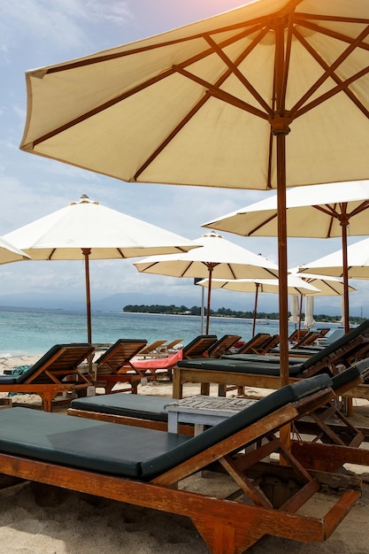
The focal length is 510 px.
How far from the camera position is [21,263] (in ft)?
23.0

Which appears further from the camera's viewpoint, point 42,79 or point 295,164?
point 295,164

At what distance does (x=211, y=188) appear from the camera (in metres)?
4.60

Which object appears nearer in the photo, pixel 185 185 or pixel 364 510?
pixel 364 510

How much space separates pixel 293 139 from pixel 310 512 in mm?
2852

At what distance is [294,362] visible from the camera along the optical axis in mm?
5809

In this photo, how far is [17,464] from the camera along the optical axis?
262 cm

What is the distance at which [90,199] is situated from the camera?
7.23 m

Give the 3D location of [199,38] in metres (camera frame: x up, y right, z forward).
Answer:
(1.32, 0.08, 2.85)

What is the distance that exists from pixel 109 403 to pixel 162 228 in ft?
11.8

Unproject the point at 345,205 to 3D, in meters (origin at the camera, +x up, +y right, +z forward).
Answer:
(0.81, 1.82, 5.81)

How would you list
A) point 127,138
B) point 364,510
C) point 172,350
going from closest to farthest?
1. point 364,510
2. point 127,138
3. point 172,350

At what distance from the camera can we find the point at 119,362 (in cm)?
662

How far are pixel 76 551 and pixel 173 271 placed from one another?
8809 mm

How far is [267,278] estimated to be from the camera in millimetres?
10500

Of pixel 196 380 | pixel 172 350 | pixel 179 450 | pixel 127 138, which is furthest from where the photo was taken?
pixel 172 350

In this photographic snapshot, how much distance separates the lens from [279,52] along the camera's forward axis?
300 centimetres

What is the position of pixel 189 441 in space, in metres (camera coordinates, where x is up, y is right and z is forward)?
(-0.72, 0.02, 2.26)

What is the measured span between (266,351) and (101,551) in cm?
697

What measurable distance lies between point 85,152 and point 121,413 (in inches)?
76.7

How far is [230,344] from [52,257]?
10.4 feet

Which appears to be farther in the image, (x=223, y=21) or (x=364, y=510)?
(x=364, y=510)

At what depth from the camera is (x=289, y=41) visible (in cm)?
295
